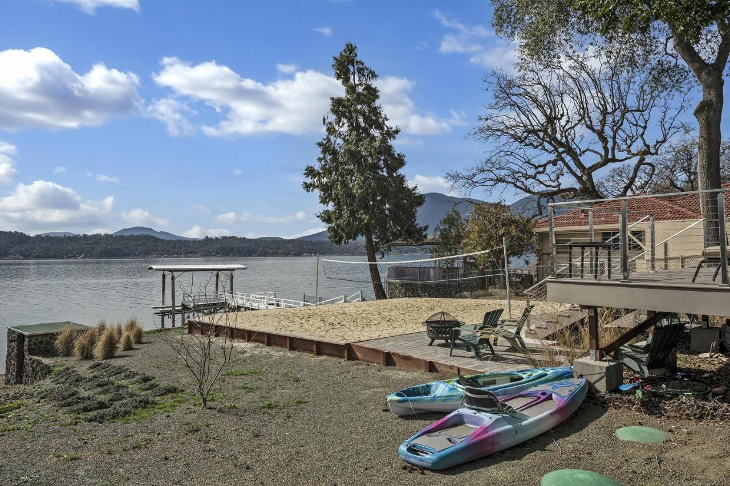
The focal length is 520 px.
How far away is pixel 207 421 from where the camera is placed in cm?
733

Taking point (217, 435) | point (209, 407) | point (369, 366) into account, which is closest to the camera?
point (217, 435)

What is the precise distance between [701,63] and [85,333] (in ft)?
64.2

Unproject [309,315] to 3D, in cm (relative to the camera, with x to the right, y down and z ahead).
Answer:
(-198, 258, 1867)

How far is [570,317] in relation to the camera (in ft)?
33.7

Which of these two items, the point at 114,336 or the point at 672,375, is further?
the point at 114,336

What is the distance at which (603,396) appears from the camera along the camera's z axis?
23.5 ft

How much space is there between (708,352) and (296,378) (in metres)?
7.45

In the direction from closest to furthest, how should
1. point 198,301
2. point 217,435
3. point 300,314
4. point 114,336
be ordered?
point 217,435 < point 114,336 < point 300,314 < point 198,301

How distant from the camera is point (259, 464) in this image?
5.63m

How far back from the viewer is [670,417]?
6.41 m

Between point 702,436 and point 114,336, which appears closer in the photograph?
point 702,436

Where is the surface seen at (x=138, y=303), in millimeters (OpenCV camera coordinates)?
(-18809, 5028, 43625)

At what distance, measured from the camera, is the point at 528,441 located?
592cm

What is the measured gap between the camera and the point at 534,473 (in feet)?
16.6

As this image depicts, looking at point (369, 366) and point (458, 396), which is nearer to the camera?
point (458, 396)

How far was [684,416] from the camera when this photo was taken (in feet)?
20.9

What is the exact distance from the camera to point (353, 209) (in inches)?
1160

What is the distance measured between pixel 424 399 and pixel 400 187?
2300 cm

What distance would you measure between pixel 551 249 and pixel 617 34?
53.7ft

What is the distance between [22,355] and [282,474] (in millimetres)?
15531

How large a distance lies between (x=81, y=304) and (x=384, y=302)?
32.0 m

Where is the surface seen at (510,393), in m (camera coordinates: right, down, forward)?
(1.95, 2.03, 7.06)
